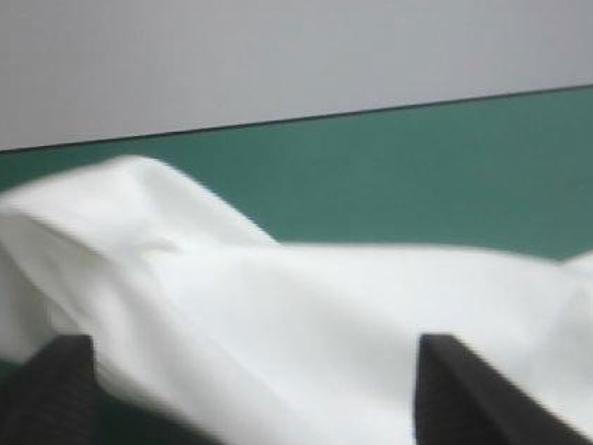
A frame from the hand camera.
the spot at pixel (x=140, y=183)/the spot at pixel (x=541, y=112) closer to camera ... spot at pixel (x=140, y=183)
dist the spot at pixel (x=405, y=72) to the spot at pixel (x=153, y=233) (centimeters) ... 15.3
the spot at pixel (x=51, y=434) distance to camera (centimeters) ... 9.6
